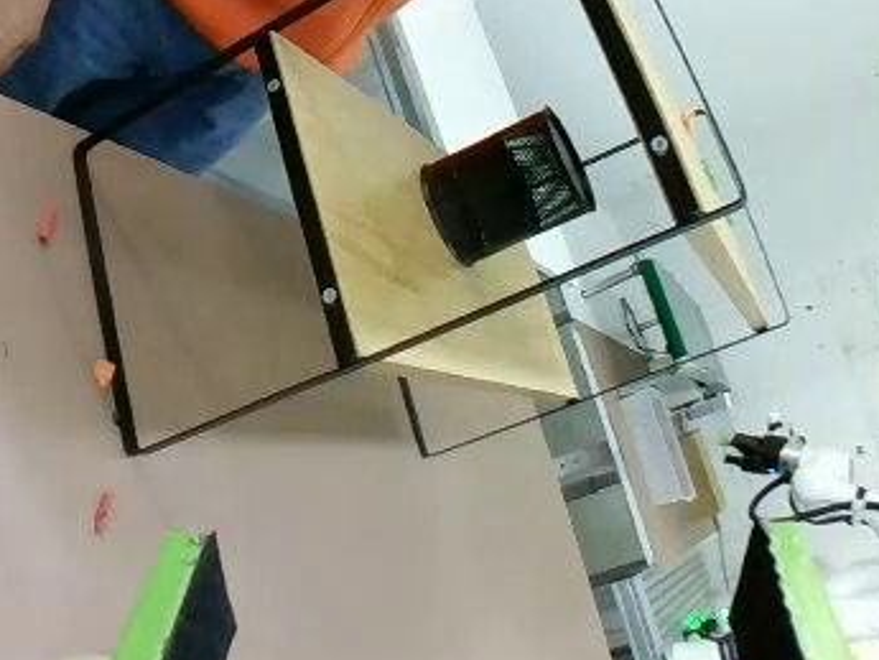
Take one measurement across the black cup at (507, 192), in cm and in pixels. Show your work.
Physical size ~ 7.1 cm
Endpoints: (484, 141), (527, 236)
Apparent size = sqrt((527 - 484)**2 + (236 - 141)**2) = 104 px
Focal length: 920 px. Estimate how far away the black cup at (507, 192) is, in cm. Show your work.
Depth = focal length * physical size / apparent size = 920 * 7.1 / 104 = 62.8 cm
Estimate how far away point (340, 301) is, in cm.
45.8
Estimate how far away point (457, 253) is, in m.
0.640
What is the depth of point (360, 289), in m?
0.482
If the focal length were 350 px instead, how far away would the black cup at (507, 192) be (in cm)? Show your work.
Depth = focal length * physical size / apparent size = 350 * 7.1 / 104 = 23.9 cm
